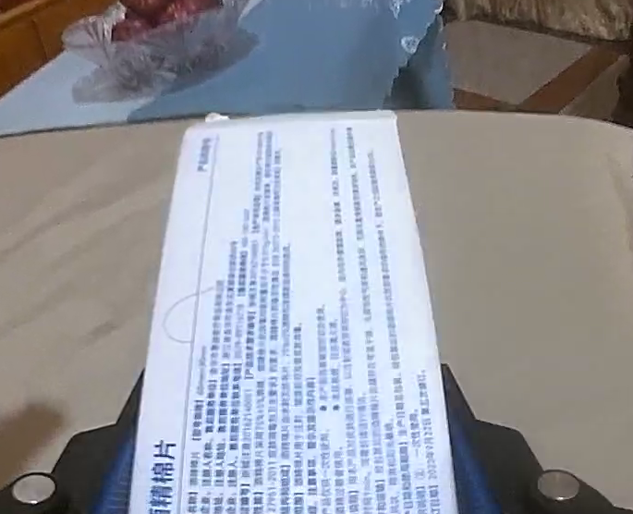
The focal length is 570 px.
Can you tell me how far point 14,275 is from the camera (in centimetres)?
40.8

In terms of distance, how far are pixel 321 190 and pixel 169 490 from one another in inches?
2.81

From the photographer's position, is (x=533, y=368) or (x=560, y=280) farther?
(x=560, y=280)

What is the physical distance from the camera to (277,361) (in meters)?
0.103

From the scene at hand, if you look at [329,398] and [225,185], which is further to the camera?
[225,185]

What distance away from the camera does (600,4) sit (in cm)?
175.5

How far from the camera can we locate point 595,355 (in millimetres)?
270

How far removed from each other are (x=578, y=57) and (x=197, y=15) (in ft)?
5.220

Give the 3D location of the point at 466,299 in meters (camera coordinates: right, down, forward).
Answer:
(0.085, 0.025, 0.317)

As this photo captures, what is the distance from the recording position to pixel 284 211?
0.406 feet

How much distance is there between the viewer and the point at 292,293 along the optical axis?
111mm

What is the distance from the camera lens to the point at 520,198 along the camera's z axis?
380mm

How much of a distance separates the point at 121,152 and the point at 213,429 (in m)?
0.498

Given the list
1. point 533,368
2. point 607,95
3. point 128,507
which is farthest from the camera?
point 607,95

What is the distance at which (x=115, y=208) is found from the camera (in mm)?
455

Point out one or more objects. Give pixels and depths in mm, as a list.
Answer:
- table [18,250]: 435 mm
- white cardboard box [295,333]: 106 mm

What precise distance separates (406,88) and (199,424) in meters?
0.951

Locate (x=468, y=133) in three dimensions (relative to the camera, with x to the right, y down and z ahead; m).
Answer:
(0.127, -0.102, 0.456)
